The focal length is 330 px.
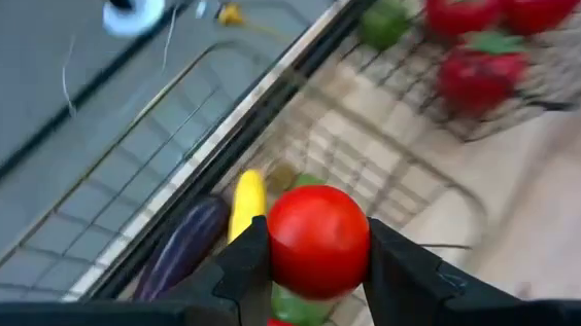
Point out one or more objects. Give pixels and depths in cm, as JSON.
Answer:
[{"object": "red tomato", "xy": [316, 224], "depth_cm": 8.6}, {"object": "purple eggplant", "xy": [185, 248], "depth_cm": 27.7}, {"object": "yellow corn", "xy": [247, 201], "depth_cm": 29.2}]

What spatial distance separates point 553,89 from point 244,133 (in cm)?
31.1

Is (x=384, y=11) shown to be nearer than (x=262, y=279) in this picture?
No

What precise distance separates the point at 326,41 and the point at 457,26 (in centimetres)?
12.7

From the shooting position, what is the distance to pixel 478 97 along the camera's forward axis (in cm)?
29.2

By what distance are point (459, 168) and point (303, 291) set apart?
0.919ft

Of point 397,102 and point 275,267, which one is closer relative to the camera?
point 275,267

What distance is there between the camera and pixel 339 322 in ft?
0.923

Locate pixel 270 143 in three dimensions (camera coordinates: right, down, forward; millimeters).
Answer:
(-21, -20, 345)

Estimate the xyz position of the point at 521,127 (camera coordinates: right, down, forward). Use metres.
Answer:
(0.225, -0.035, 0.326)

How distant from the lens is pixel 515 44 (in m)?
0.288

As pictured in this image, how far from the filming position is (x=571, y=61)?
1.132 ft

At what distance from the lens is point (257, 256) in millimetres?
77

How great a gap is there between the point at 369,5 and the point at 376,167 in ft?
0.590

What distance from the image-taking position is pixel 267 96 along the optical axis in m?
0.345

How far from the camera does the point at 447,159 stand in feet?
1.056

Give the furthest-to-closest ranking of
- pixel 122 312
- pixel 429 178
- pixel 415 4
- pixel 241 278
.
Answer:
pixel 415 4 → pixel 429 178 → pixel 241 278 → pixel 122 312

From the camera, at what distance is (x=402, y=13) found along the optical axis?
33.9cm
